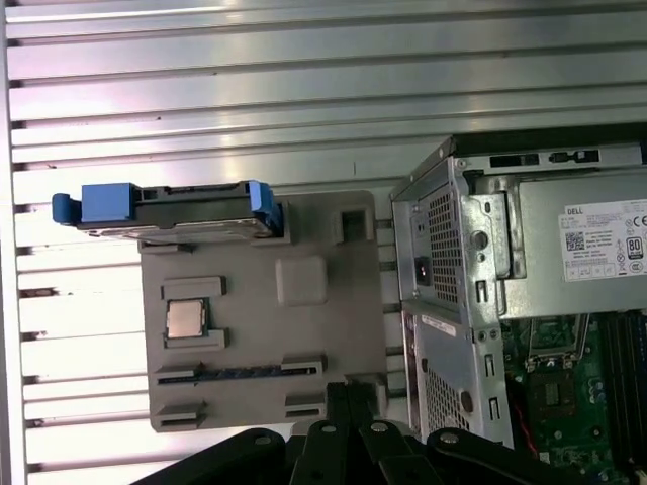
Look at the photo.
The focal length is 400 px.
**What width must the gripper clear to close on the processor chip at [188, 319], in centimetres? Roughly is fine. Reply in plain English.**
The physical width of the processor chip at [188, 319] comes out to 3 centimeters.

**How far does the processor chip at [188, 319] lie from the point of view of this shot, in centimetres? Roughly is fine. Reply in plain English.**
From where the picture was taken, the processor chip at [188, 319] is about 36 centimeters away.

